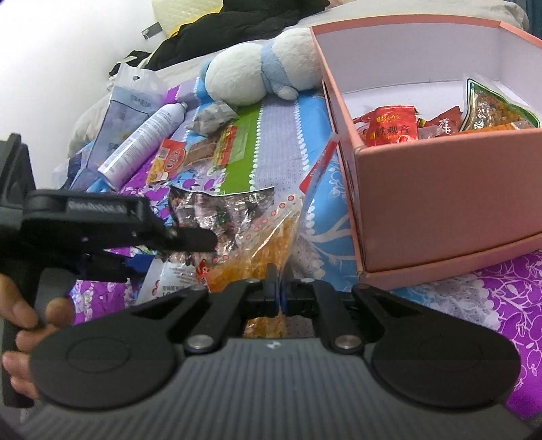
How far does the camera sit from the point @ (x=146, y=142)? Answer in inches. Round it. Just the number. 16
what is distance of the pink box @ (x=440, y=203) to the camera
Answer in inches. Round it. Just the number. 4
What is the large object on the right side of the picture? It is an open pinkish-brown box with some packets inside.
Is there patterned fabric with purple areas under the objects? Yes, the objects rest on patterned fabric that has purple areas.
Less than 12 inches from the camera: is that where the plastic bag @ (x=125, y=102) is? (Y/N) N
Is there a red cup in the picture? No, there isn't.
